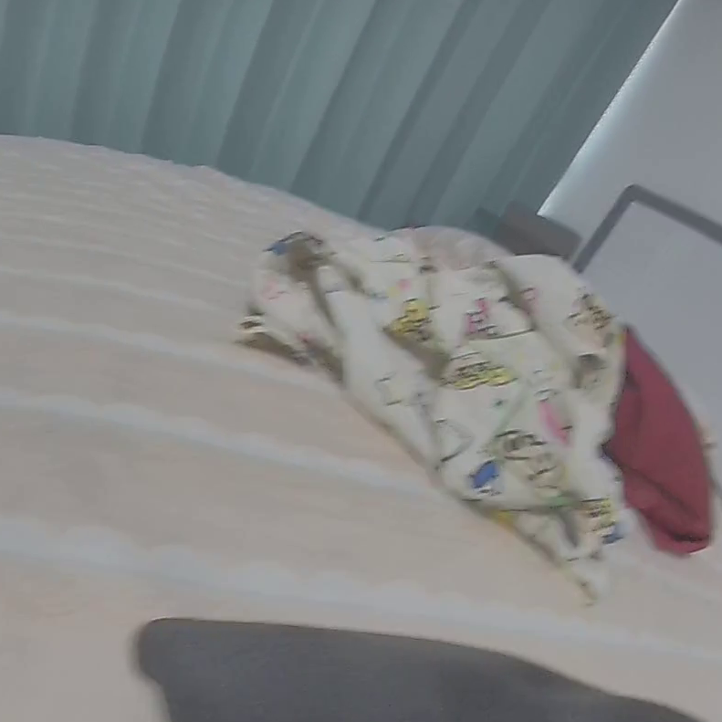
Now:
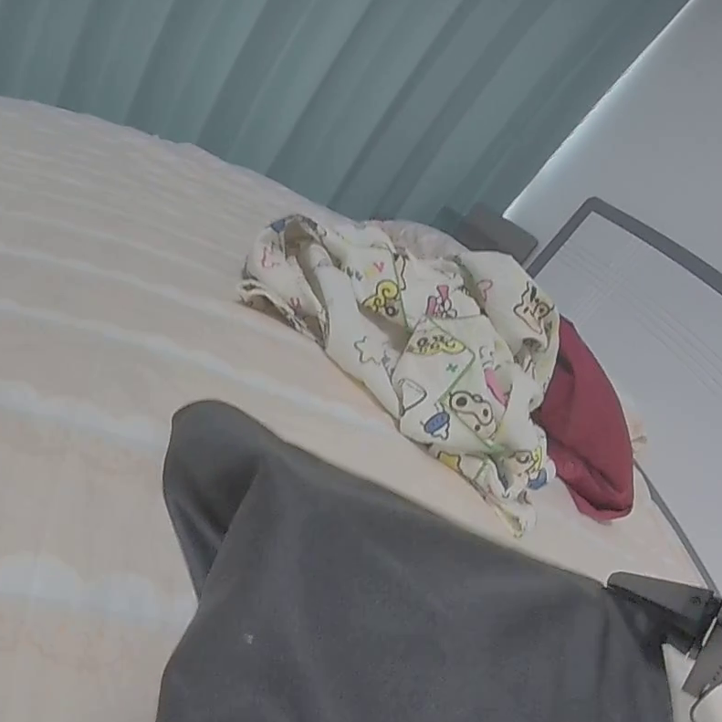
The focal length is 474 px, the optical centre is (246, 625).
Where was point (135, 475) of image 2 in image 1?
[80, 614]
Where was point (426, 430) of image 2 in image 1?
[472, 484]
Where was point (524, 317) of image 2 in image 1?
[579, 329]
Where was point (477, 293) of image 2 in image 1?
[523, 304]
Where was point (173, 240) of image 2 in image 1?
[170, 277]
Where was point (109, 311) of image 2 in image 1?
[74, 381]
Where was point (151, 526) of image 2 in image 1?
[90, 691]
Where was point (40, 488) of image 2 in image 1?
out of view
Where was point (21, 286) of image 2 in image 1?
out of view
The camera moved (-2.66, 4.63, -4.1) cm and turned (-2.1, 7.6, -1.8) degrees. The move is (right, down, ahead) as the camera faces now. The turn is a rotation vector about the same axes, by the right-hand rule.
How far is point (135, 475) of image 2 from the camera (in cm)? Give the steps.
Same point in image 1: (80, 614)
Lens distortion: small
With the camera's turn undone = (80, 614) rotated by (2.1, -7.6, 1.8) degrees = (6, 589)
Shift in x = 6 - 135 = -129 px
Pixels from centre = 6 - 246 = -240 px
Depth = (focal length * move right - pixels from centre * move ahead) / shift = (474 * (-2.66) - (-240) * (-4.1)) / (-129) = (-1260.84 - 984) / (-129) = -2244.84 / (-129) = 17.4 cm
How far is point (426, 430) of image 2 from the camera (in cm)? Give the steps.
Same point in image 1: (472, 484)
Lens distortion: too large to triangulate
Depth by eye ≈ 28.0 cm
